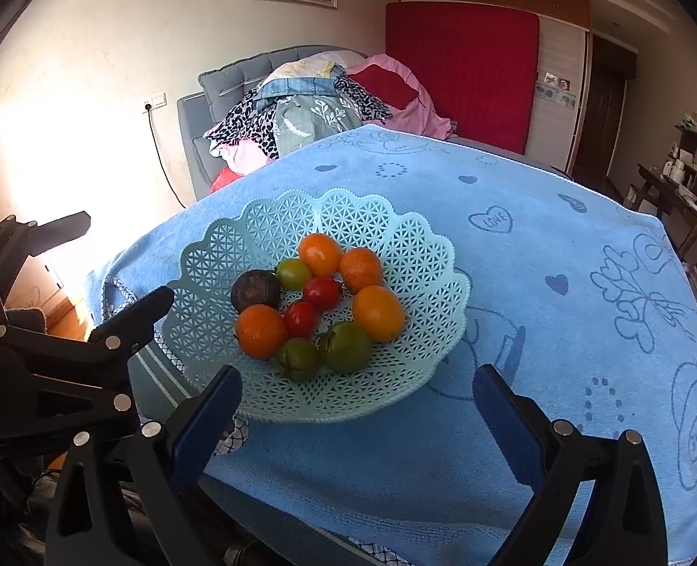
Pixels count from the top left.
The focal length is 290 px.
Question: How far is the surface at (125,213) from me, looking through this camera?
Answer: 137.9cm.

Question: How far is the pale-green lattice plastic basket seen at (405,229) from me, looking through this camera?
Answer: 24.6cm.

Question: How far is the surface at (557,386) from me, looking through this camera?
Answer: 17.1cm.

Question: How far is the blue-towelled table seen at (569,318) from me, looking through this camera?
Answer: 21.6cm.

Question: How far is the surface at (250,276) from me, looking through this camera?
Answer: 21.9cm.

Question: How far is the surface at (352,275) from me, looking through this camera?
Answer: 22.3cm.

